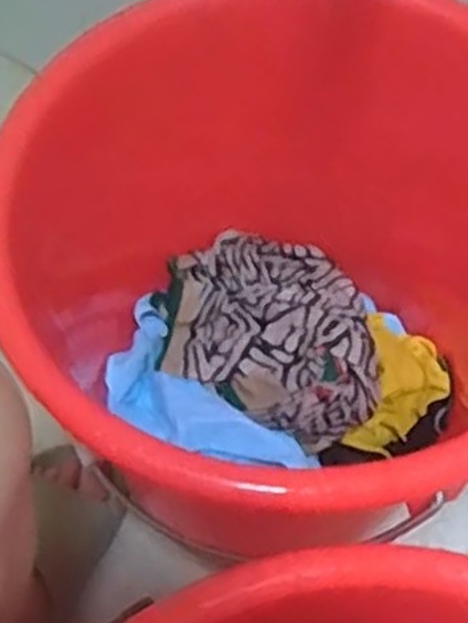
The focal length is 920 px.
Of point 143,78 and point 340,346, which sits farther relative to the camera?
point 340,346

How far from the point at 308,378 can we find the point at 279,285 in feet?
0.29

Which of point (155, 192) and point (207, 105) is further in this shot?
point (155, 192)

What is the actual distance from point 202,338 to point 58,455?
0.16 meters

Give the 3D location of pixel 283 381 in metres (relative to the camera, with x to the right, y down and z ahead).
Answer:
(0.038, 0.055, 0.720)

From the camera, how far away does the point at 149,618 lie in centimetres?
40.6

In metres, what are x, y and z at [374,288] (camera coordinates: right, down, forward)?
(0.128, -0.020, 0.847)

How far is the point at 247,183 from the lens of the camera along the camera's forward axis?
2.457 feet

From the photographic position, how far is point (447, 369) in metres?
0.74

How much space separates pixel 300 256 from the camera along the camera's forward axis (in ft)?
2.57

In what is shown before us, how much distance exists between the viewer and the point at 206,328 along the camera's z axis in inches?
29.85

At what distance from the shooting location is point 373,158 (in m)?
0.74

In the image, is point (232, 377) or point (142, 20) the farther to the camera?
point (232, 377)

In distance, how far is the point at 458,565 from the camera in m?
0.42

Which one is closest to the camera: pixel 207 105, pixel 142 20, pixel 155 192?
pixel 142 20

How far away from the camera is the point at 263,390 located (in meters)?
0.73

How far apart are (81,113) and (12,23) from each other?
3.485 feet

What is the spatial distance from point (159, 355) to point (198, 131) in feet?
0.61

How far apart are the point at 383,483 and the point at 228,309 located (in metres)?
0.34

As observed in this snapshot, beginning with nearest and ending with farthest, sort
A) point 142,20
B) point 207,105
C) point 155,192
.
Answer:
point 142,20, point 207,105, point 155,192

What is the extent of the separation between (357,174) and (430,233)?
0.311 feet

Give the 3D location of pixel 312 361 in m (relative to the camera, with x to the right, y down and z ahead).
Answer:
(0.060, 0.039, 0.708)

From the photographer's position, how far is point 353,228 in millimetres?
800
